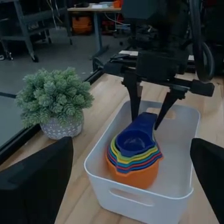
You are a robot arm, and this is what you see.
how far is the measuring cups located at 132,155 away from the gripper tips
Use m.
Answer: 0.168 m
how far from the white basket located at 135,200 are the gripper tips right now
Use m.
Answer: 0.162 m
